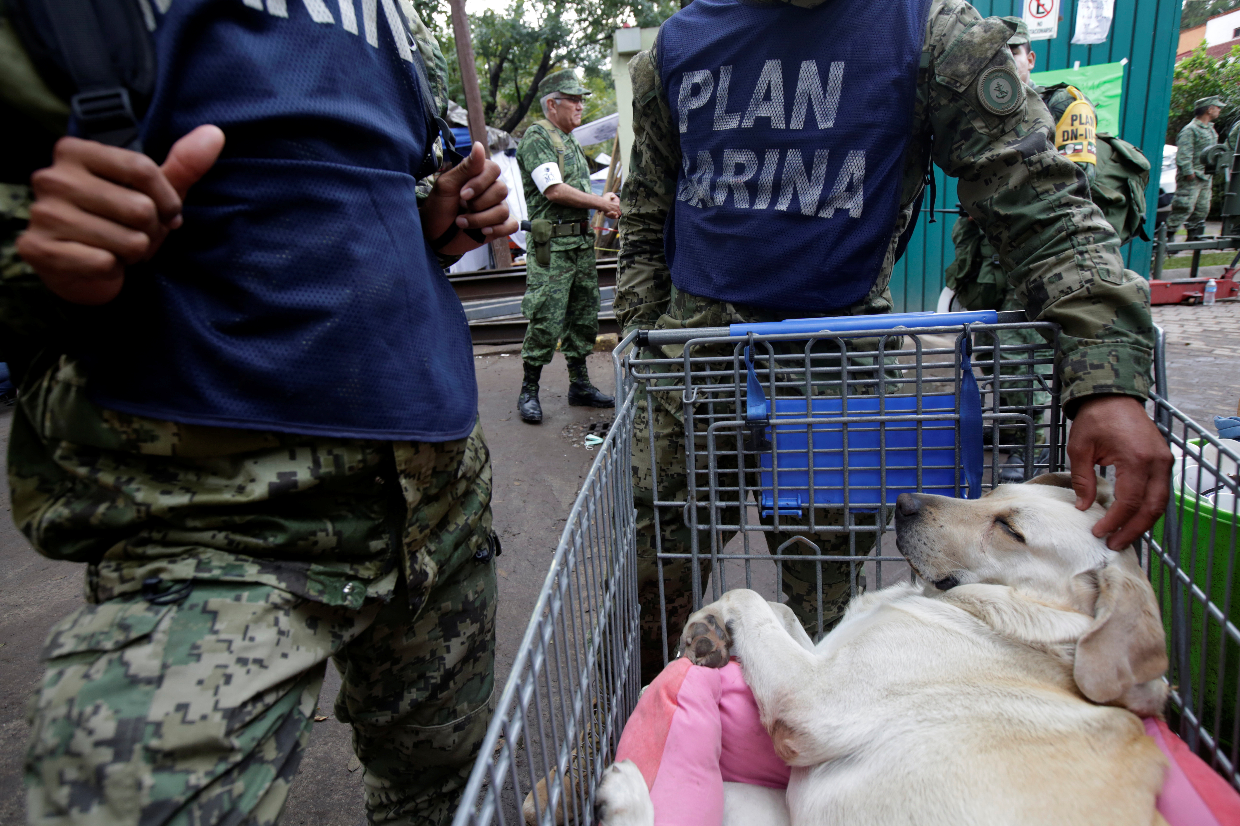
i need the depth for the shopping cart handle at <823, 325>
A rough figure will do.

Around 101 centimetres.

